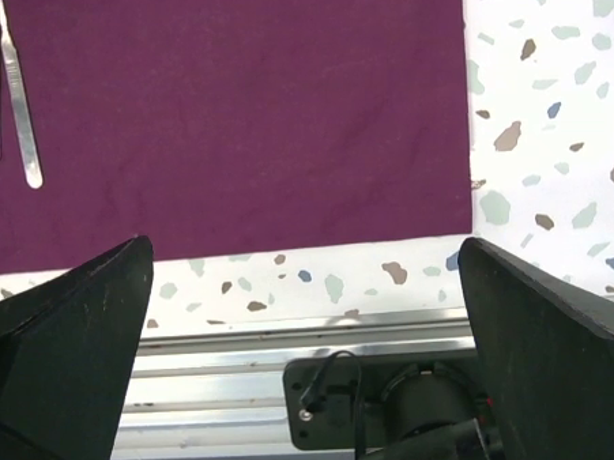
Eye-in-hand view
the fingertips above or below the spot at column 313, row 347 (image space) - above
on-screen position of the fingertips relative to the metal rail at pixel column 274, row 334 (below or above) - above
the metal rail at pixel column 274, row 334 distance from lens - 383 mm
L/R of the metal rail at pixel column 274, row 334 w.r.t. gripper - left
